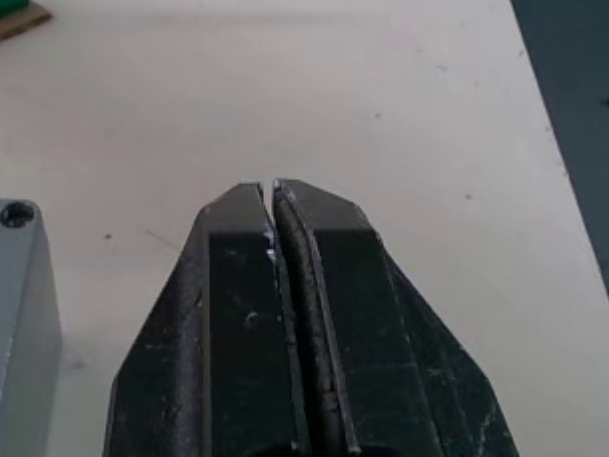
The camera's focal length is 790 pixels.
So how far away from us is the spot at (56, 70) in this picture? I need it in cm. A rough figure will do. 27 cm
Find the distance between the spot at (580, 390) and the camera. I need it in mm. 233 mm
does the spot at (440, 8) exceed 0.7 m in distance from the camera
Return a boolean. false
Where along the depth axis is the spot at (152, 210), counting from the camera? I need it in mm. 244 mm
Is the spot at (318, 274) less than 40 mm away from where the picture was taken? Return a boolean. false
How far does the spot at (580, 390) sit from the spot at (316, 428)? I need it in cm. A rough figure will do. 19 cm
